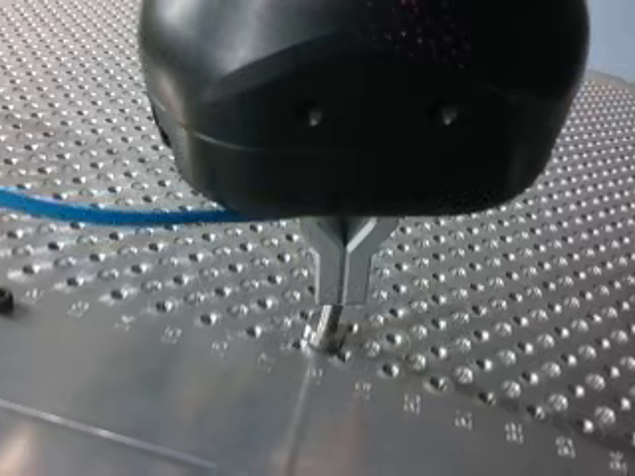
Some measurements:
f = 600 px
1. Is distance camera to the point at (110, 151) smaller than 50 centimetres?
Yes
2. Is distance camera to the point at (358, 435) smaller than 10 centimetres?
No
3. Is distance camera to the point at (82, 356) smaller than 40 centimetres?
Yes
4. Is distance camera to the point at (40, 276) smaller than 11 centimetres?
No
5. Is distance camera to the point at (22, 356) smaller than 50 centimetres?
Yes
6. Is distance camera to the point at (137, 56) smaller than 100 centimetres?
Yes
